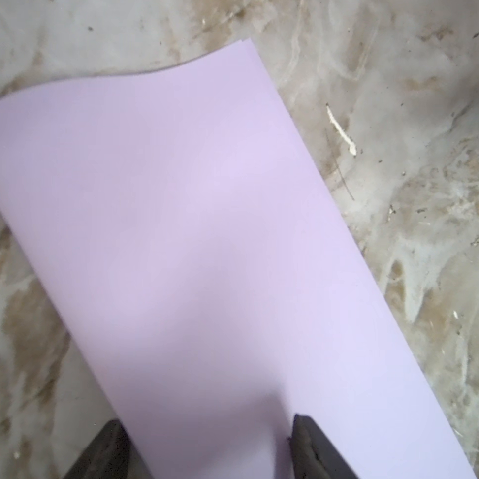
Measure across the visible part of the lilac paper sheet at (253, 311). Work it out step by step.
True size ≈ 9.4 cm
Edges: (103, 389), (361, 256)
Size in the image = √((361 − 103)² + (389 − 256)²) = 290 px
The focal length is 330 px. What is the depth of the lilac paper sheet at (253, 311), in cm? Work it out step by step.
Distance = focal length × true size ÷ size in the image = 330 × 9.4 ÷ 290 = 10.7 cm
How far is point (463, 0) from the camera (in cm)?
13.4
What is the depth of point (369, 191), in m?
0.120
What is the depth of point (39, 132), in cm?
9.6
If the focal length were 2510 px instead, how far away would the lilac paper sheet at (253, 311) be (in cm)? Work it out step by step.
Distance = focal length × true size ÷ size in the image = 2510 × 9.4 ÷ 290 = 81.4 cm
